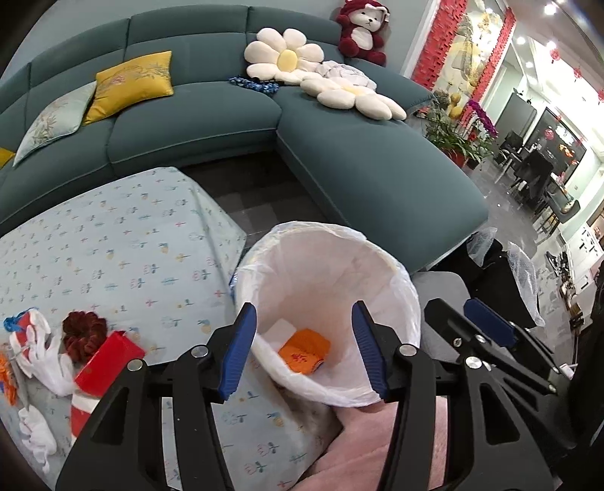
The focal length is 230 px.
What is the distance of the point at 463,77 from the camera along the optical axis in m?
1.39

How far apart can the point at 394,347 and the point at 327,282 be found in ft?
1.18

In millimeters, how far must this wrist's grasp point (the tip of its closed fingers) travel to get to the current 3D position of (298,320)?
369

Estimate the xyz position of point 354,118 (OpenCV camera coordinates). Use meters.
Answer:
(0.199, -0.493, 0.793)

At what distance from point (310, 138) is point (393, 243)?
443 millimetres

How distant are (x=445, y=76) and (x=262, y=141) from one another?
1794mm

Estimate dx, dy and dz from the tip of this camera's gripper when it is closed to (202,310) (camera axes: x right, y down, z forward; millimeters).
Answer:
(-124, 46, 131)

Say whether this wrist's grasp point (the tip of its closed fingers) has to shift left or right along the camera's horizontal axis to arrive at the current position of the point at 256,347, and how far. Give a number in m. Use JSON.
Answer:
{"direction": "left", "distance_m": 0.048}

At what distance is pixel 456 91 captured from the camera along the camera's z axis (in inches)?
59.90

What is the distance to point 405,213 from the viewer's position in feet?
1.82

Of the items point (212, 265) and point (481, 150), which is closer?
point (212, 265)

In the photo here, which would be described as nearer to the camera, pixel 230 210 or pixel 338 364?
pixel 338 364

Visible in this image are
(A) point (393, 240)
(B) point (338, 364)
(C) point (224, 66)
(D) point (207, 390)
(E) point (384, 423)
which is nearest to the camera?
(D) point (207, 390)

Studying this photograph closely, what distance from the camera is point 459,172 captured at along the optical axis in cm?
81.7

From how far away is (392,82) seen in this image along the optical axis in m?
1.13

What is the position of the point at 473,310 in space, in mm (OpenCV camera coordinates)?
(143, 54, 151)

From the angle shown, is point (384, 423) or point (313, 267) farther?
point (313, 267)

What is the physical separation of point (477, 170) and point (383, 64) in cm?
233.7

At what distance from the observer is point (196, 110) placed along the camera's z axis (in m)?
0.69

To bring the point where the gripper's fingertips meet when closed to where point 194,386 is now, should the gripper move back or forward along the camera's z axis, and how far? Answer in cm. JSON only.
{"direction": "back", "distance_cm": 7.2}

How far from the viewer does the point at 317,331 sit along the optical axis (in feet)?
1.56

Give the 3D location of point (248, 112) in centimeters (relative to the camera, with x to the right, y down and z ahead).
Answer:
(-21.0, -51.5, 77.9)

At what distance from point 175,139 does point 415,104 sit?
4.233 ft

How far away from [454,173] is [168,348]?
3.402ft

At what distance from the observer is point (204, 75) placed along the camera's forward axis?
0.90 meters

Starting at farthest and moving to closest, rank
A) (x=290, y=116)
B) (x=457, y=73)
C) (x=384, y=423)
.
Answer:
(x=457, y=73), (x=290, y=116), (x=384, y=423)

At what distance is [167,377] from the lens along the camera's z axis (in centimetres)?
6.5
